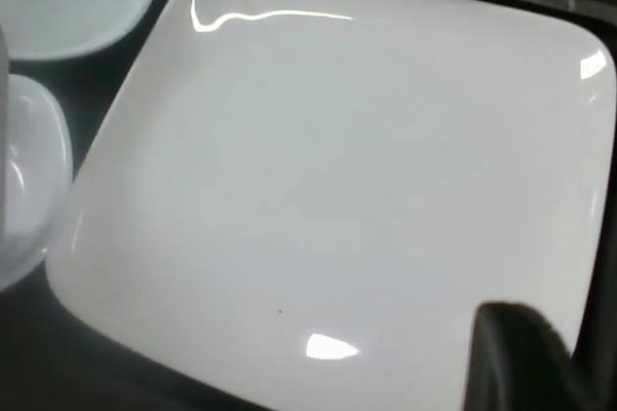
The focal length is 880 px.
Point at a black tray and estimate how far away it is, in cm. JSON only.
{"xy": [13, 364], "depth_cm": 40.0}
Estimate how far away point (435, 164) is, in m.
0.439
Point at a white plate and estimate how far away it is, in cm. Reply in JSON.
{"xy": [341, 182], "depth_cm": 43.7}
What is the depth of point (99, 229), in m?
0.425
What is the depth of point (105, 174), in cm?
43.9
